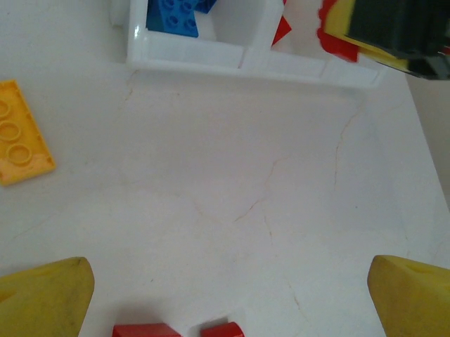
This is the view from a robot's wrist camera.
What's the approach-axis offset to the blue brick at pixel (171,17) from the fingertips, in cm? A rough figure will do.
About 18 centimeters, forward only.
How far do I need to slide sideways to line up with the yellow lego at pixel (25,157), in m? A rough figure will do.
0.13 meters left, approximately.
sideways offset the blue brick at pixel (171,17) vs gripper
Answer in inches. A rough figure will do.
Close to 2 inches left.
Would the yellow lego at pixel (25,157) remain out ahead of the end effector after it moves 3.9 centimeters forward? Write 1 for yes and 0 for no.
1
